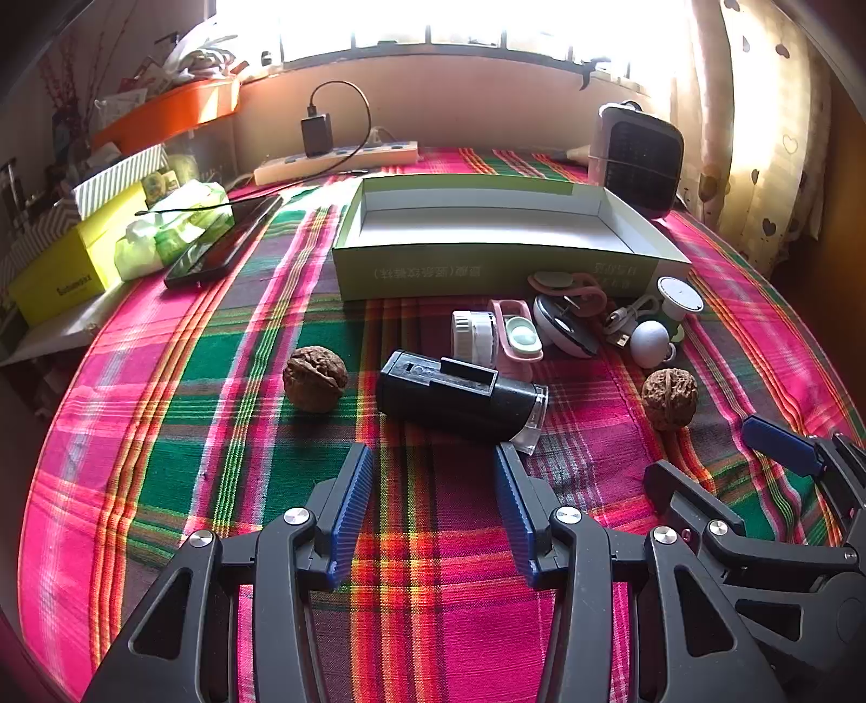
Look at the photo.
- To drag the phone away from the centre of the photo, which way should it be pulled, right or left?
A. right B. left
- B
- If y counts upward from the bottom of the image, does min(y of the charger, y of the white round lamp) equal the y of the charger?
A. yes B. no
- B
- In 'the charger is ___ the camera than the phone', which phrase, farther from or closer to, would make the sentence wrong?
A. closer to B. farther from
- A
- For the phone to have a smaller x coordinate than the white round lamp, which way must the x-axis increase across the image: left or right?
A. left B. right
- B
